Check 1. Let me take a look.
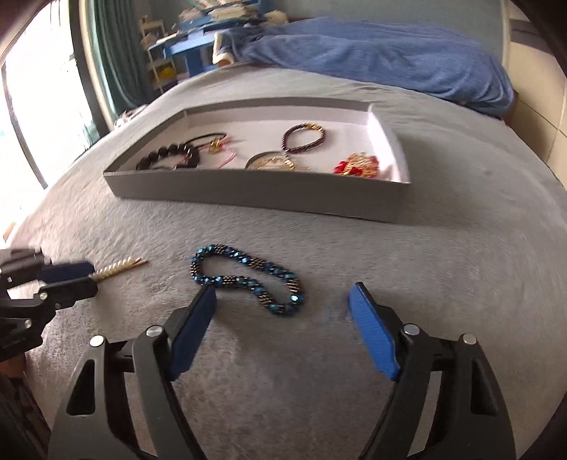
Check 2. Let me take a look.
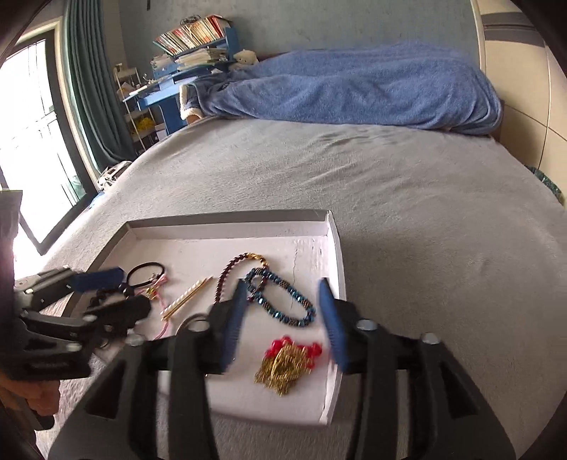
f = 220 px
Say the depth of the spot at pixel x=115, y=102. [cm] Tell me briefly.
The depth of the spot at pixel x=115, y=102 is 128.1 cm.
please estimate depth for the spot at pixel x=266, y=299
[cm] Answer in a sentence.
Measured from the camera, the spot at pixel x=266, y=299 is 18.6 cm away.
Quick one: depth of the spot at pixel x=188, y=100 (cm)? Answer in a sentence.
In this image, the depth of the spot at pixel x=188, y=100 is roughly 79.1 cm.
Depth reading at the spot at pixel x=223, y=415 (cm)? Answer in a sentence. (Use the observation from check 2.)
The distance between the lens and the spot at pixel x=223, y=415 is 11.2 cm.
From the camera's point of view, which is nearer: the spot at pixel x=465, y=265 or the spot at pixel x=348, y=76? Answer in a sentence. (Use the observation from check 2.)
Checking the spot at pixel x=465, y=265 against the spot at pixel x=348, y=76, the one with less depth is the spot at pixel x=465, y=265.
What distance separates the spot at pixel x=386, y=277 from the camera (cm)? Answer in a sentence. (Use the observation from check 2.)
Relative to the camera, the spot at pixel x=386, y=277 sits at a depth of 18.9 cm.
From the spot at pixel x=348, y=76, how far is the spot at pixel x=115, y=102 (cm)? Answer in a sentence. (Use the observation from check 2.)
The straight-line distance between the spot at pixel x=348, y=76 and the spot at pixel x=115, y=102 is 196.2 cm.
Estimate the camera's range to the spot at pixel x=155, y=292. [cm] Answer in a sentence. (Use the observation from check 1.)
The spot at pixel x=155, y=292 lies at roughly 12.3 cm from the camera.
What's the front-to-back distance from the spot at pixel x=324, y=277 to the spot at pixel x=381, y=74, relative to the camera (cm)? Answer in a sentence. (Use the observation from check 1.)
The additional distance from the camera to the spot at pixel x=381, y=74, beyond the spot at pixel x=324, y=277, is 48.9 cm.
